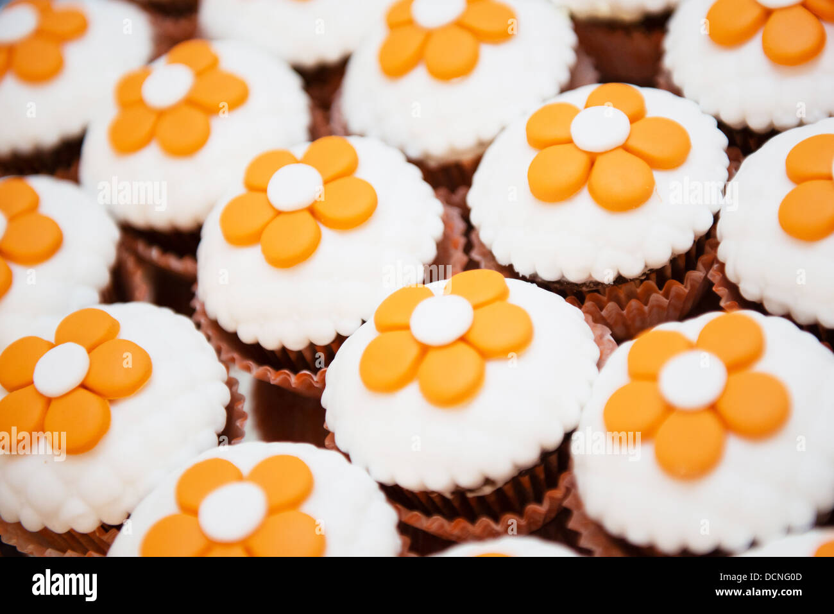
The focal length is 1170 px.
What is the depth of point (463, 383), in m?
0.278
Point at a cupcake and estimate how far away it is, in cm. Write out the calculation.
Pixel: (464, 402)
Edges: (387, 492), (559, 297)
Span in the image = √((559 - 387)² + (492 - 297)²) = 260 px
Real span ≈ 6.3 cm
Depth = focal length × real span / span in the image = 1170 × 6.3 / 260 = 28.4 cm
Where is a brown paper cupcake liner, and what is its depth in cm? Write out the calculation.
Pixel: (314, 355)
Edges: (239, 368), (464, 247)
Span in the image = √((464 - 239)² + (368 - 247)²) = 255 px
Real span ≈ 7.4 cm
Depth = focal length × real span / span in the image = 1170 × 7.4 / 255 = 34.0 cm
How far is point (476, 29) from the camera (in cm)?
34.6
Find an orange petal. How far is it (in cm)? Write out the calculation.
Pixel: (288, 536)
Edges: (246, 539), (323, 534)
Span in the image = √((323 - 246)² + (539 - 534)²) = 77 px
Real span ≈ 1.7 cm
Depth = focal length × real span / span in the image = 1170 × 1.7 / 77 = 25.8 cm
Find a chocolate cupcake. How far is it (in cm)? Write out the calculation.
Pixel: (605, 201)
Edges: (467, 199), (717, 206)
Span in the image = √((717 - 467)² + (206 - 199)²) = 250 px
Real span ≈ 6.6 cm
Depth = focal length × real span / span in the image = 1170 × 6.6 / 250 = 30.9 cm
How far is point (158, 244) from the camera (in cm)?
38.2
